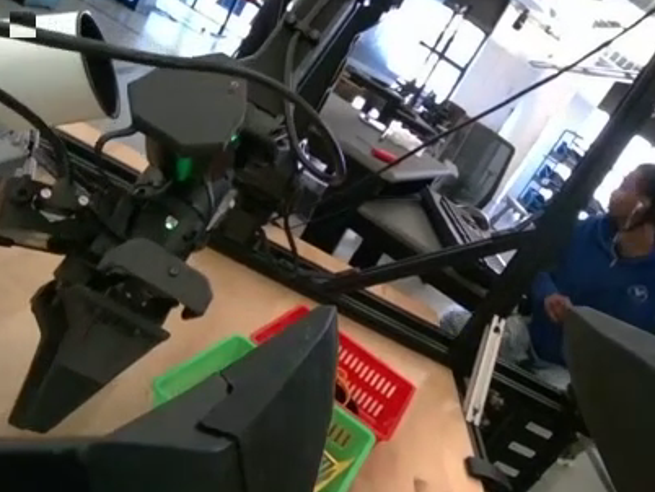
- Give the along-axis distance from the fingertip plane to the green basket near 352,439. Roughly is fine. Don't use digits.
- Twenty-five centimetres
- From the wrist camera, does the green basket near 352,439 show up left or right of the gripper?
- Left
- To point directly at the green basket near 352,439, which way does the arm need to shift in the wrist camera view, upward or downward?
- Down
